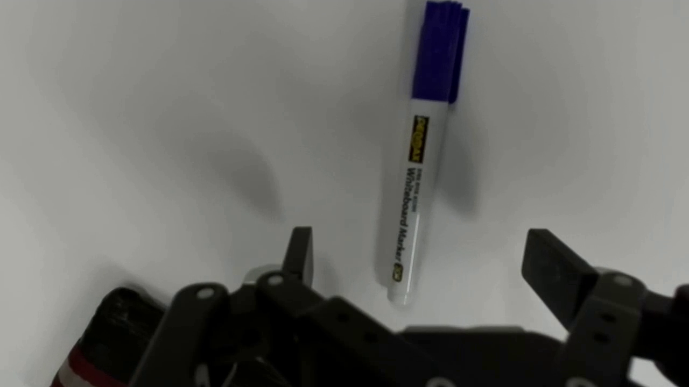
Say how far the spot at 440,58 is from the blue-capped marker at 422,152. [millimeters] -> 38 mm
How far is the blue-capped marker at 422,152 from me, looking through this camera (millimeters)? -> 165 mm
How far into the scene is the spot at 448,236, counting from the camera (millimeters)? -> 190 mm
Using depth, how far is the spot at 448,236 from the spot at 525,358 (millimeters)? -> 105 mm
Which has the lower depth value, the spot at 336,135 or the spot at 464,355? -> The spot at 464,355
